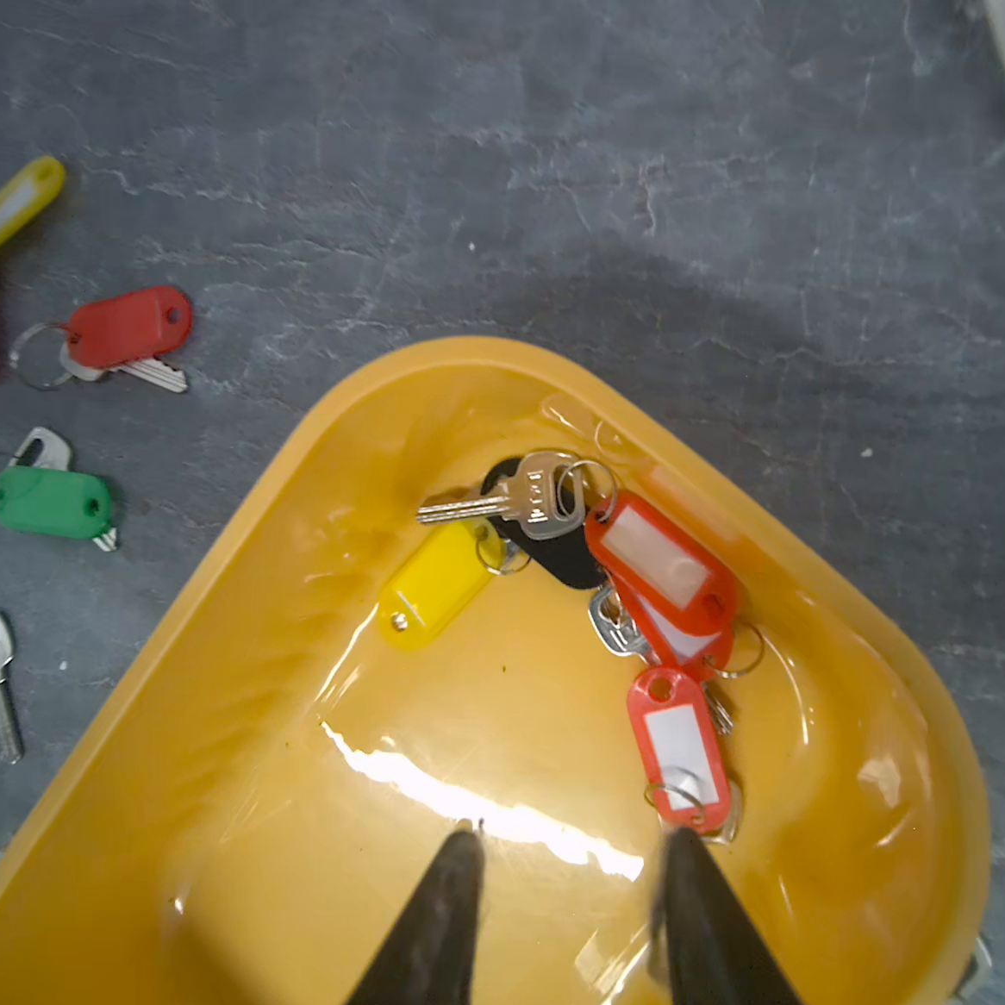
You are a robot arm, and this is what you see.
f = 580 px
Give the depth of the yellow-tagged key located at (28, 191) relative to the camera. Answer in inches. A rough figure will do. 8 in
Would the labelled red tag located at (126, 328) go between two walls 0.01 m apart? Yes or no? No
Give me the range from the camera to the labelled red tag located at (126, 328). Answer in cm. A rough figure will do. 21 cm
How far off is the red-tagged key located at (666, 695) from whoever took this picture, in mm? 167 mm
